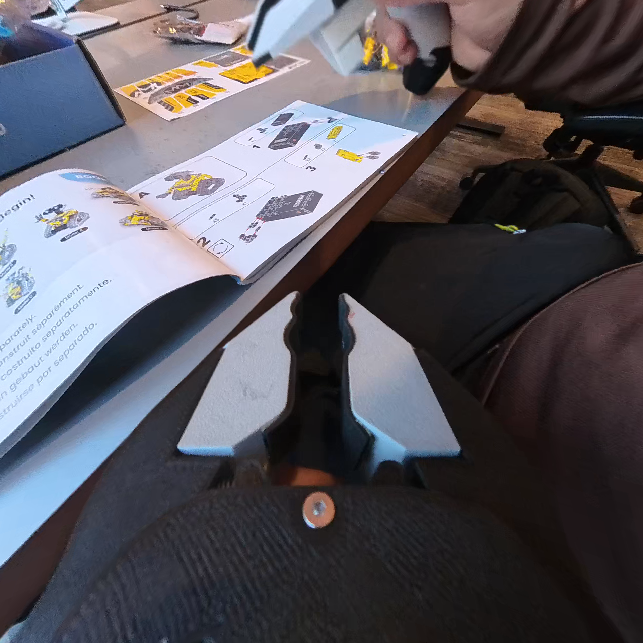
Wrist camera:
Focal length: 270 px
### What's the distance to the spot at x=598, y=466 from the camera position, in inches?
4.3 in

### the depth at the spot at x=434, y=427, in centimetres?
6.8 cm

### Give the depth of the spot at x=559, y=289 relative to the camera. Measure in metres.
0.212 m

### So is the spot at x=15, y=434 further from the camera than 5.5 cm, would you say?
yes

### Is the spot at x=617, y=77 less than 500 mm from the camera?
yes

